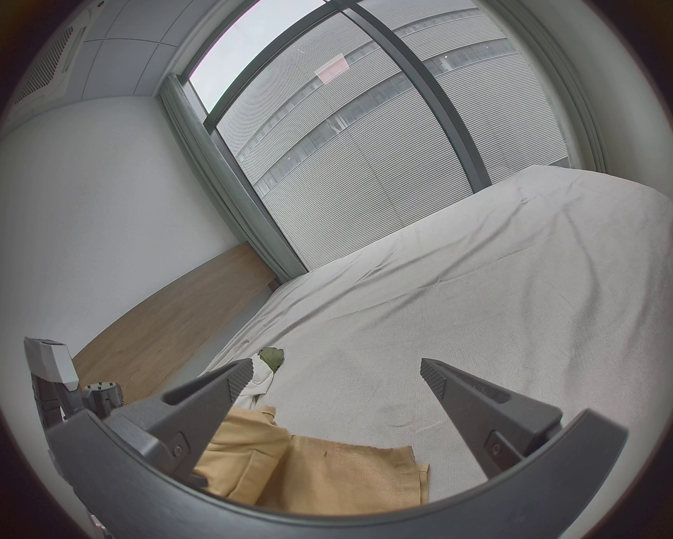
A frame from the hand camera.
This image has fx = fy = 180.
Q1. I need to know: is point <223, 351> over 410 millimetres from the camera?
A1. Yes

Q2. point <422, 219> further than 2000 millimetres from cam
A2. No

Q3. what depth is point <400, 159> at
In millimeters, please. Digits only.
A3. 965

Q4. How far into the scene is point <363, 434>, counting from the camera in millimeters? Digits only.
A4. 207

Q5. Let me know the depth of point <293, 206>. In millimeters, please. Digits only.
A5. 1297

